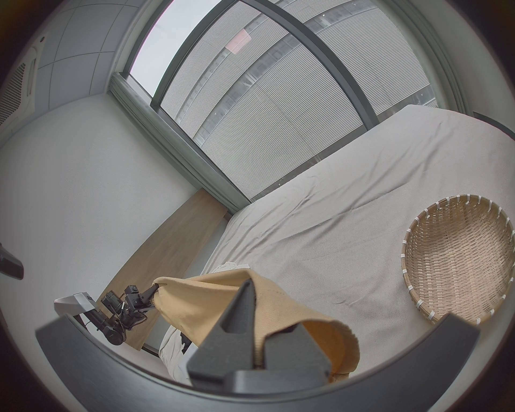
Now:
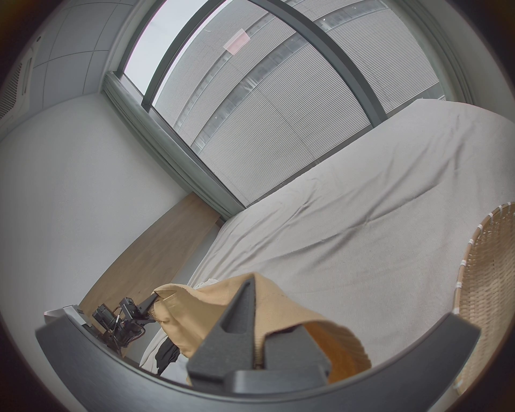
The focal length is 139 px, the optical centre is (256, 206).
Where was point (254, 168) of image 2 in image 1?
[259, 166]
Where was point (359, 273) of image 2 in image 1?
[345, 243]
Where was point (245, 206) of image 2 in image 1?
[250, 200]
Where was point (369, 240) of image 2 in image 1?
[353, 221]
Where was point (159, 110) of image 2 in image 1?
[167, 110]
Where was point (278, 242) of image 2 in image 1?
[285, 228]
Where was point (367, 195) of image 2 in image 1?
[354, 190]
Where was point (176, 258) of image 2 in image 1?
[191, 248]
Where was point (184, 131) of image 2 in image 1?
[193, 131]
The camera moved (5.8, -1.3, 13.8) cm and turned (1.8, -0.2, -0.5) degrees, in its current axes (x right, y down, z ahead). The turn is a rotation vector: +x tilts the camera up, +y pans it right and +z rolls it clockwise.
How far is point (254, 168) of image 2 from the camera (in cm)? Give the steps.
Match in image 1: (259, 166)
Lens distortion: small
Corrected for the turn = (259, 166) rotated by (-1.8, 0.2, 0.5) degrees = (260, 171)
Shift in x = 260 - 254 = 6 px, too small to triangulate
Estimated depth: about 119.1 cm
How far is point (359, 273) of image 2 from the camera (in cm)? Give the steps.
Match in image 1: (345, 243)
Lens distortion: too large to triangulate
Estimated depth: about 23.1 cm
